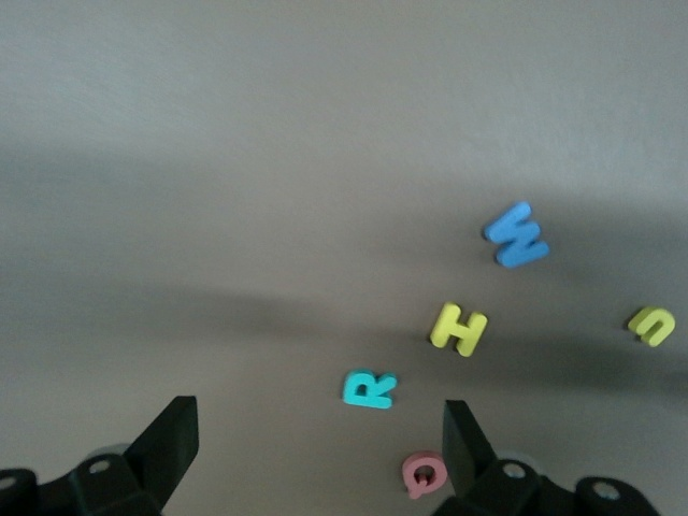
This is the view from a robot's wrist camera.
So how far away from us is the spot at pixel (446, 213) in this picture in meters? Answer in a sentence.
The spot at pixel (446, 213) is at a depth of 0.270 m.

How far is the spot at pixel (226, 180) away from the spot at pixel (115, 137) in meters? Answer in a sentence.
Measured in 3D, the distance from the spot at pixel (226, 180) to the spot at pixel (115, 137) is 0.070 m.

The spot at pixel (318, 247) — depth in meters? Answer in a sentence.
The spot at pixel (318, 247) is at a depth of 0.272 m.

Please report the distance between the lens and the spot at pixel (44, 491). (in meters) Answer in a sentence.
The distance between the camera and the spot at pixel (44, 491) comes out to 0.102 m.

Find the real distance, not the image one, between the spot at pixel (45, 474) and the spot at pixel (383, 328). (in meters) Answer in a sentence.
Going straight from the spot at pixel (45, 474) to the spot at pixel (383, 328) covers 0.269 m.

In the actual world, the spot at pixel (318, 247) is how far from the spot at pixel (446, 213) in meters? Answer in a sentence.
The distance of the spot at pixel (318, 247) from the spot at pixel (446, 213) is about 0.086 m.

Could you estimate how far the spot at pixel (383, 328) is from the camera in meters? Answer in a sentence.
Along the camera's viewing axis, the spot at pixel (383, 328) is 0.287 m out.

camera to the spot at pixel (115, 137) distance pls
(in meters) Answer in a sentence.
The distance from the camera to the spot at pixel (115, 137) is 0.249 m.

